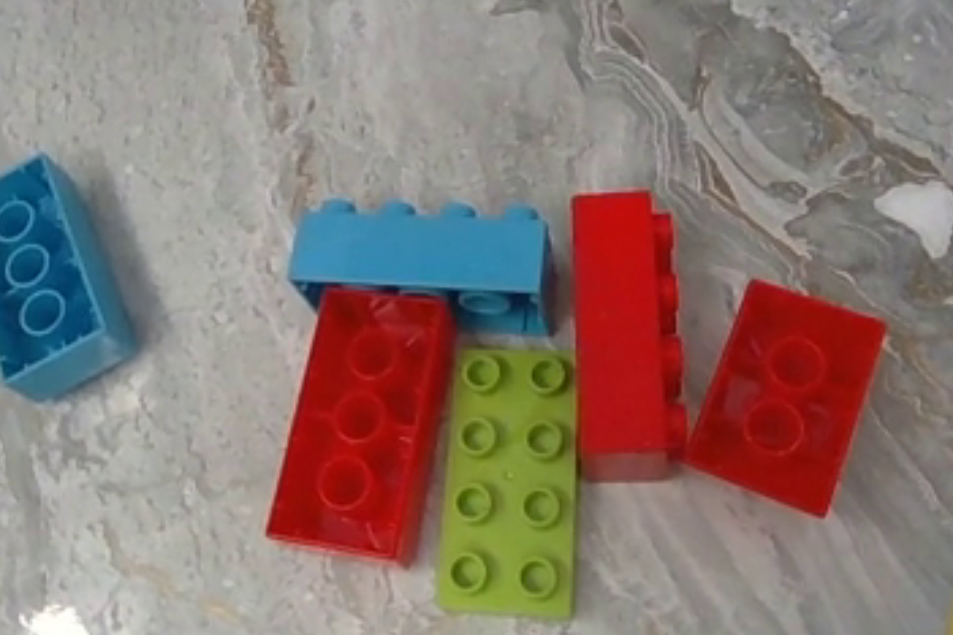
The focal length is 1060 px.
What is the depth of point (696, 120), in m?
0.30
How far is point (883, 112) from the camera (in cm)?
28.7
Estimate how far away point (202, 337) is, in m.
0.30
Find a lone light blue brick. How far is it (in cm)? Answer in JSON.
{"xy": [42, 275], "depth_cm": 29.1}
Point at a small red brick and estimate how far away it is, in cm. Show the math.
Position in the image: (791, 397)
Opposite edges: (752, 490), (823, 302)
Apparent span = sqrt((823 - 752)^2 + (490 - 302)^2) = 201 px
Actual span ≈ 4.6 cm
Distance from the camera = focal length * actual span / apparent span = 1060 * 4.6 / 201 = 24.3 cm
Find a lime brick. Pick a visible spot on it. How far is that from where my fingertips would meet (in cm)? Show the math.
Where the fingertips would meet: at (433, 633), depth ≈ 9.3 cm
Lime brick: at (514, 478), depth ≈ 25.5 cm
Ahead = object depth - fingertip depth = 25.5 - 9.3 = 16.2 cm
Right of the fingertips ≈ 2.1 cm
Down from the fingertips ≈ 2.4 cm
Straight-line distance = sqrt(ahead^2 + right^2 + down^2) = sqrt(16.2^2 + 2.1^2 + 2.4^2) = 16.5 cm
